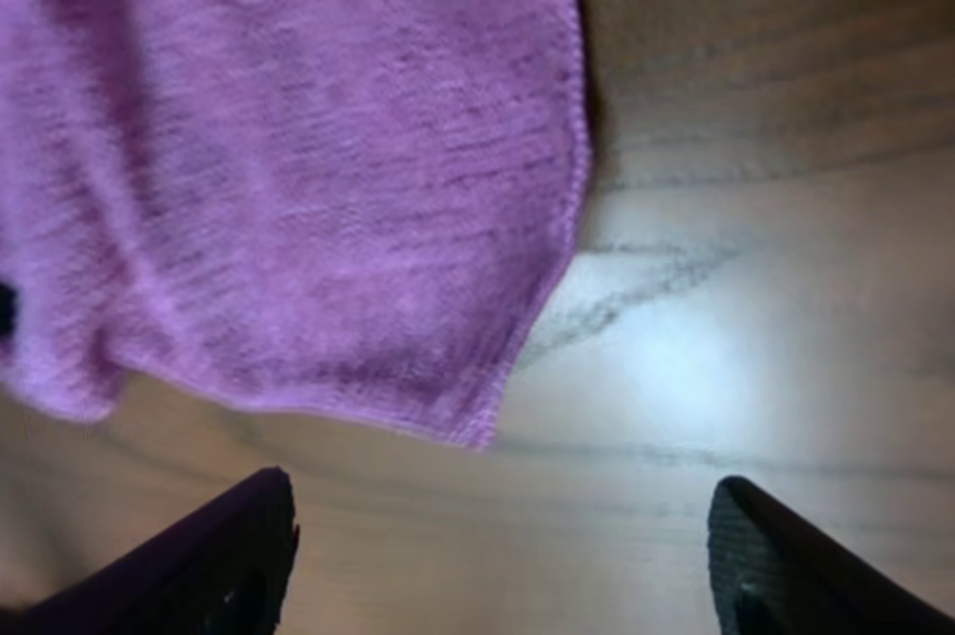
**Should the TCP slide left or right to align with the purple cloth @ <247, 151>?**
Left

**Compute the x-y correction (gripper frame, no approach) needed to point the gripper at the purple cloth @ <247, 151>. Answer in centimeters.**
Left by 6.9cm / up by 3.8cm

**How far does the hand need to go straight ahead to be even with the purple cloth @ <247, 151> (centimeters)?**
9.5cm

